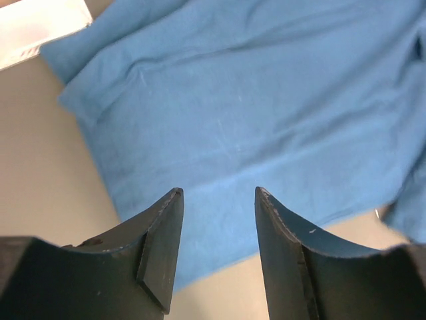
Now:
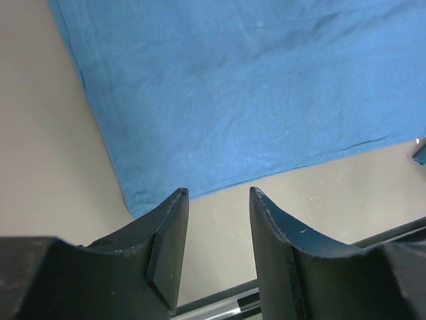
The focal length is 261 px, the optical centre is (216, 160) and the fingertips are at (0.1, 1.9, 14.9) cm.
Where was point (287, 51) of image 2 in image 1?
[261, 163]
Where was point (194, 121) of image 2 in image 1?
[196, 218]
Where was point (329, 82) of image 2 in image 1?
[297, 178]
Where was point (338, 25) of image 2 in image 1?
[296, 140]
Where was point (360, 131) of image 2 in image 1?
[330, 206]
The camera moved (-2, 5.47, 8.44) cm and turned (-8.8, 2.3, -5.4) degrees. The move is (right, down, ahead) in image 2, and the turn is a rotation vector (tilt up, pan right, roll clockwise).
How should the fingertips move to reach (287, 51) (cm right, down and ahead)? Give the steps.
Match in image 1: (261, 163)
Lens distortion: small
Corrected for the turn = (261, 163) rotated by (8.8, -2.3, 5.4) degrees = (252, 127)
Shift in y = 127 - 51 = 76 px
Pixels from centre = 127 - 160 = -33 px
Depth = (focal length × move down - pixels from centre × move ahead) / shift = (261 × 5.47 - (-33) × 8.44) / 76 = (1427.67 - (-278.52)) / 76 = 1706.19 / 76 = 22.4 cm
Right of the camera = (x - centre x) × depth / focal length = (287 - 216) × 22.4 / 261 = 6.1 cm
Down from the camera = (y - centre y) × depth / focal length = (51 - 160) × 22.4 / 261 = -9.4 cm
From the fingertips = (right, down, depth) - fingertips = (6.1, -9.4, 22.4) - (0.1, 1.9, 14.9) = (6.0, -11.3, 7.5) cm
If I closed now, would that point be between the fingertips? no
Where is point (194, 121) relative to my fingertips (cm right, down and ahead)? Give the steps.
Match in image 1: (196, 218)
Lens distortion: small
Corrected for the turn = (196, 218) rotated by (8.8, -2.3, 5.4) degrees = (183, 175)
Shift in y = 175 - 121 = 54 px
Pixels from centre = 175 - 160 = 15 px
Depth = (focal length × move down - pixels from centre × move ahead) / shift = (261 × 5.47 - 15 × 8.44) / 54 = (1427.67 - 126.6) / 54 = 1301.07 / 54 = 24.1 cm
Right of the camera = (x - centre x) × depth / focal length = (194 - 216) × 24.1 / 261 = -2.0 cm
Down from the camera = (y - centre y) × depth / focal length = (121 - 160) × 24.1 / 261 = -3.6 cm
From the fingertips = (right, down, depth) - fingertips = (-2.0, -3.6, 24.1) - (0.1, 1.9, 14.9) = (-2.1, -5.5, 9.2) cm
If I closed now, would that point be between the fingertips? no
